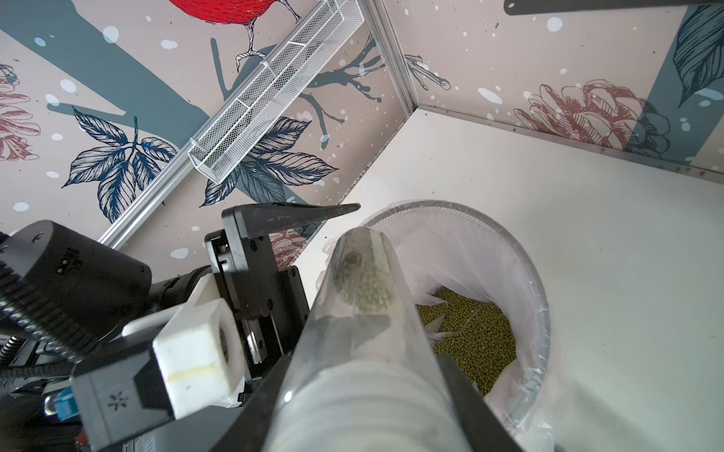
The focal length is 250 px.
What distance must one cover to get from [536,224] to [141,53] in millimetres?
777

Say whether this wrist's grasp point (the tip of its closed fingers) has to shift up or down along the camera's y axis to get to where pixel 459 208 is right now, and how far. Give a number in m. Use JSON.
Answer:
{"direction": "up", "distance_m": 0.066}

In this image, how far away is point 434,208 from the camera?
0.31m

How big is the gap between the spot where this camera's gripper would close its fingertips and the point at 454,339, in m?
0.41

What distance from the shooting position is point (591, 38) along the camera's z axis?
1.353 ft

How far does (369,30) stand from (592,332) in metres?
0.77

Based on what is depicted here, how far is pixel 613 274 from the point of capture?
1.328 ft

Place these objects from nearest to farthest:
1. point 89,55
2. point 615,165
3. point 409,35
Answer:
1. point 89,55
2. point 615,165
3. point 409,35

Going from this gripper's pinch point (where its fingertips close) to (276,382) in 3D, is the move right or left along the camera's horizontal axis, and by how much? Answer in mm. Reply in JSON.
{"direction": "left", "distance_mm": 29}

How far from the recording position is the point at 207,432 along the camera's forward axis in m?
0.63

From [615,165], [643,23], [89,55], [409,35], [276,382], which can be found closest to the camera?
[276,382]

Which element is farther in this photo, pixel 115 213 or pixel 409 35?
pixel 409 35

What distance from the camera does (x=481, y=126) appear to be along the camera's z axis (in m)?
0.66

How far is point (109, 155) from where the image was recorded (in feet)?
1.55

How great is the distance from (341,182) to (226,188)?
1.120 feet

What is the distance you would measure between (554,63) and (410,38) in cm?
34.6

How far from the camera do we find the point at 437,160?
67.5 centimetres

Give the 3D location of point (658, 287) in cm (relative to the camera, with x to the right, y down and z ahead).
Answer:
(43.7, 8.9, 37.5)

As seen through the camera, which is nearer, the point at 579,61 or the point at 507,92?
the point at 579,61

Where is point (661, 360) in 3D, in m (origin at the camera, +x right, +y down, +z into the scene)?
(0.403, 0.174, 0.342)

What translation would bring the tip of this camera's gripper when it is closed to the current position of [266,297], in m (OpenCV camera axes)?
(-0.068, -0.002, 0.083)

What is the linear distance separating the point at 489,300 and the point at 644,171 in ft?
1.13

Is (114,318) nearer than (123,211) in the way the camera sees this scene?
Yes

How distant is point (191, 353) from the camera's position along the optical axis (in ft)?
0.30

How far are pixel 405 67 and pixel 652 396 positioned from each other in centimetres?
80.9

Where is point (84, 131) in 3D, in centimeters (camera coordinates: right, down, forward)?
(-48.5, -14.9, 44.0)

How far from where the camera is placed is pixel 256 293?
0.556 ft
